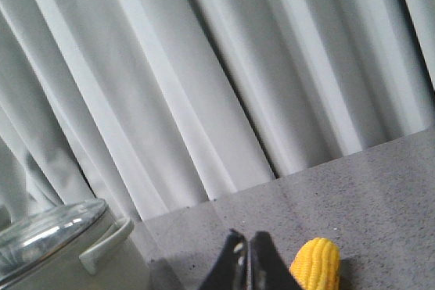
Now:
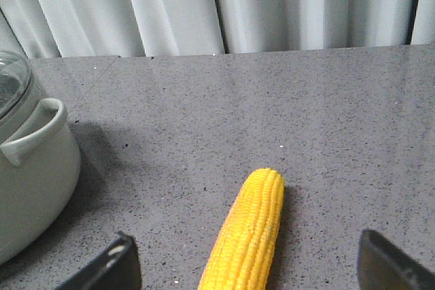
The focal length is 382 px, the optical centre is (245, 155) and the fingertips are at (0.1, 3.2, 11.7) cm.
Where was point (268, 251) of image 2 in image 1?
out of view
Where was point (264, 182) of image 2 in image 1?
[313, 247]
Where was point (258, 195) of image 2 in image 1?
[308, 257]
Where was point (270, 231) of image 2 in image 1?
[325, 286]
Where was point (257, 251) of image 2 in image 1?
out of view
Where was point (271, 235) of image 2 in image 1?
out of view
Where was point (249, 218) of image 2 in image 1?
[301, 276]
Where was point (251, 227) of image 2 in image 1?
[303, 283]
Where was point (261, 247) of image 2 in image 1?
out of view
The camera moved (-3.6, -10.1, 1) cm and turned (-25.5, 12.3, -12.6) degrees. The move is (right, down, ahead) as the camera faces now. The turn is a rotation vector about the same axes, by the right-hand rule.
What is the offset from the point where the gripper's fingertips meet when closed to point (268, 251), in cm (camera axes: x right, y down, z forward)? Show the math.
In image 1: out of view, so can't triangulate
Depth by eye ≈ 31.6 cm
Right of the camera = (x - centre x) · depth / focal length = (268 - 245) · 31.6 / 382 = 1.9 cm
Down from the camera = (y - centre y) · depth / focal length = (251 - 155) · 31.6 / 382 = 7.9 cm
Offset = (right, down, depth) - fingertips = (1.9, 7.9, 31.6) - (0.1, 3.2, 11.7) = (1.8, 4.7, 19.9) cm
Is that point where the fingertips would close? no
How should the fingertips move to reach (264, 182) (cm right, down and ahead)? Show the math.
In image 1: (313, 247)
Lens distortion: small
Without the rotation = (313, 247) rotated by (25.5, -12.3, 12.6) degrees = (227, 78)
Shift in y = 78 - 182 = -104 px
Pixels from centre = 78 - 155 = -77 px
Depth = (focal length · move down - pixels from centre · move ahead) / shift = (382 · (-10.1) - (-77) · 1) / (-104) = (-3858.2 - (-77)) / (-104) = -3781.2 / (-104) = 36.4 cm
Right of the camera = (x - centre x) · depth / focal length = (264 - 245) · 36.4 / 382 = 1.8 cm
Down from the camera = (y - centre y) · depth / focal length = (182 - 155) · 36.4 / 382 = 2.6 cm
Offset = (right, down, depth) - fingertips = (1.8, 2.6, 36.4) - (0.1, 3.2, 11.7) = (1.7, -0.6, 24.7) cm
Is that point where the fingertips would close? no
